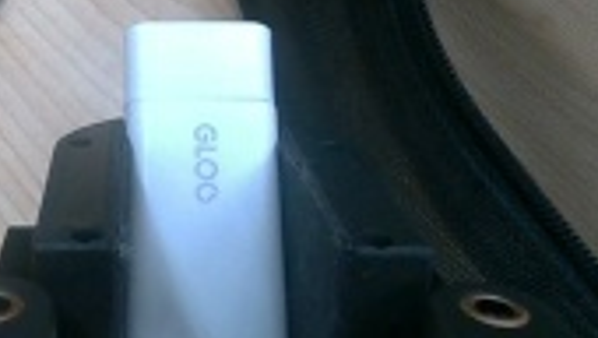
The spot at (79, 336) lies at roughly 7.5 cm from the camera.
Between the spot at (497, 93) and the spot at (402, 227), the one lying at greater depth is the spot at (497, 93).
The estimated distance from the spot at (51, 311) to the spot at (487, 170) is 6.9 cm.
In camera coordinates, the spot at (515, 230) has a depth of 11.4 cm.
